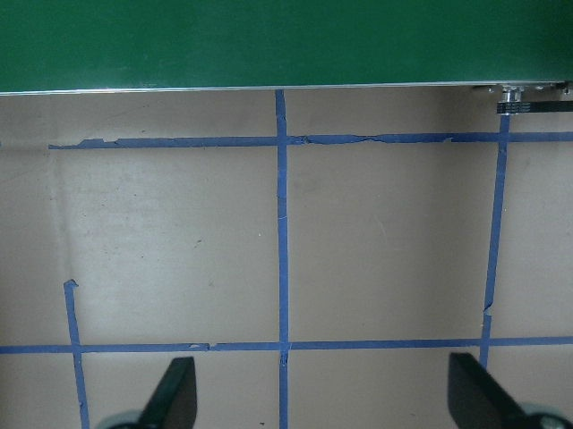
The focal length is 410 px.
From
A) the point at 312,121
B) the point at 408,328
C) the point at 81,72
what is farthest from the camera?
the point at 408,328

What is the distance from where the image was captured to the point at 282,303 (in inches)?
19.07

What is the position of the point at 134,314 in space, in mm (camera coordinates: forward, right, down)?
(486, -182, 118)

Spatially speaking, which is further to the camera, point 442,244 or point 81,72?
point 442,244

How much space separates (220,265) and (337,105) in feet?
0.73

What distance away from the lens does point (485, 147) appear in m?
0.45

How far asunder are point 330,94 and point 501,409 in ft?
1.23

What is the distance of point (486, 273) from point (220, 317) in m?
0.31

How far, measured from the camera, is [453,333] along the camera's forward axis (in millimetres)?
493

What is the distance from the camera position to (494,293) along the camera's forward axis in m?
0.48

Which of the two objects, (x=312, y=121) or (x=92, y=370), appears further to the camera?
(x=92, y=370)

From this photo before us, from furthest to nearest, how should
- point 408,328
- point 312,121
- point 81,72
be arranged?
point 408,328
point 312,121
point 81,72

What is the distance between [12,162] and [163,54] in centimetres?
22.8

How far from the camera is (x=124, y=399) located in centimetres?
50.7

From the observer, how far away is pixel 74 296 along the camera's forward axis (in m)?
0.48

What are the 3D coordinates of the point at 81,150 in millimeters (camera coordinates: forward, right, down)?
(448, -226, -69)

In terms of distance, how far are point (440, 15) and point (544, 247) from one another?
0.949 feet

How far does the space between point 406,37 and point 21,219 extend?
0.44m

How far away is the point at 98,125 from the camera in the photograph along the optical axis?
1.453ft

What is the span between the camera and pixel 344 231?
46.8cm

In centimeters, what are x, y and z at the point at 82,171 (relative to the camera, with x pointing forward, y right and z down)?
(45.3, -22.7, -4.7)

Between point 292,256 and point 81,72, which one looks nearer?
point 81,72

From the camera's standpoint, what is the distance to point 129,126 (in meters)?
0.44
